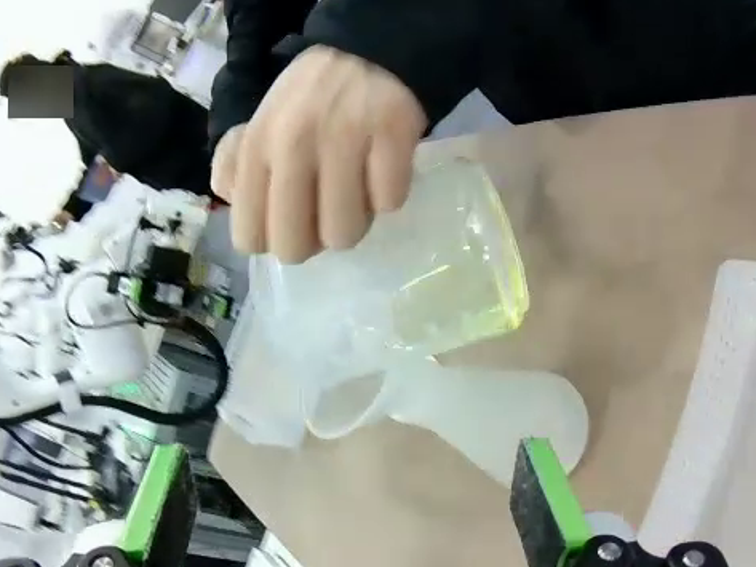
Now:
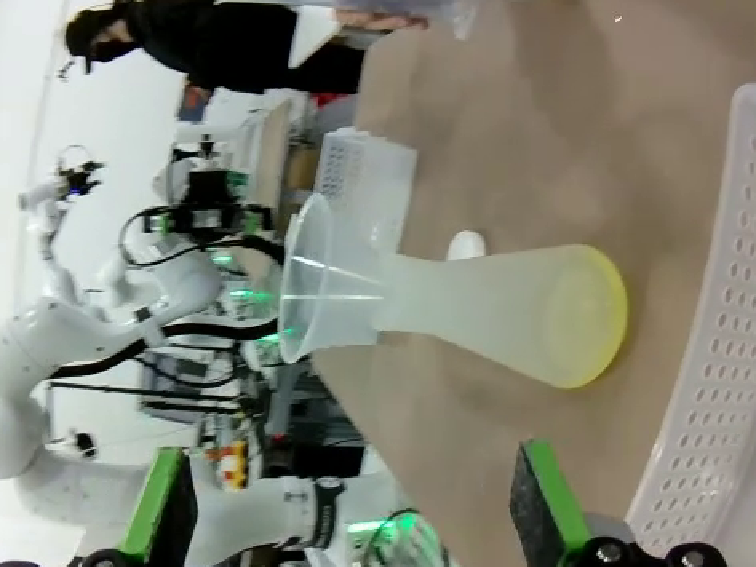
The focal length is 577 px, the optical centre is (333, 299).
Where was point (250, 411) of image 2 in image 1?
[104, 502]
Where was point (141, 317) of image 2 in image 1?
[60, 379]
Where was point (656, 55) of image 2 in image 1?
[629, 225]
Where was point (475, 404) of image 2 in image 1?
[417, 508]
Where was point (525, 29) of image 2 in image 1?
[502, 182]
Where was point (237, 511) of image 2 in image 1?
out of view
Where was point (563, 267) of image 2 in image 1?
[540, 388]
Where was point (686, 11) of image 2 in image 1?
[662, 194]
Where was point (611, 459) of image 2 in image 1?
hidden
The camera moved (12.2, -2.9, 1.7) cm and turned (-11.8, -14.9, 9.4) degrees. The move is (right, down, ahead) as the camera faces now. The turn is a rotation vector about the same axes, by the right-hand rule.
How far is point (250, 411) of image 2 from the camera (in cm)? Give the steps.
Same point in image 1: (104, 502)
Lens distortion: too large to triangulate
Depth ≈ 223.4 cm
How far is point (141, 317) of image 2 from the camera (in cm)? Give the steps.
Same point in image 1: (60, 379)
Lens distortion: too large to triangulate
Depth ≈ 82.6 cm
